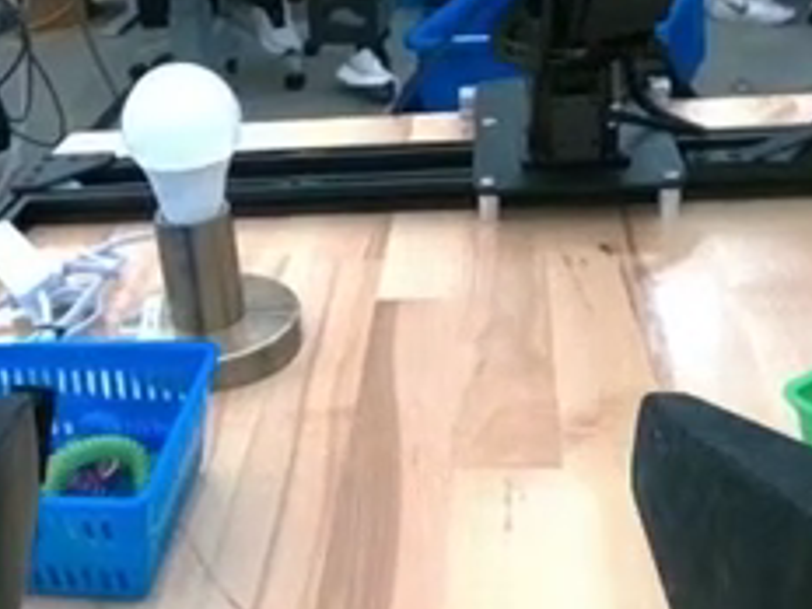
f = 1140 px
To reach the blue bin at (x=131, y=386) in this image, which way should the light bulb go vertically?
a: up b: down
b

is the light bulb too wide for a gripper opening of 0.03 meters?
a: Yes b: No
a

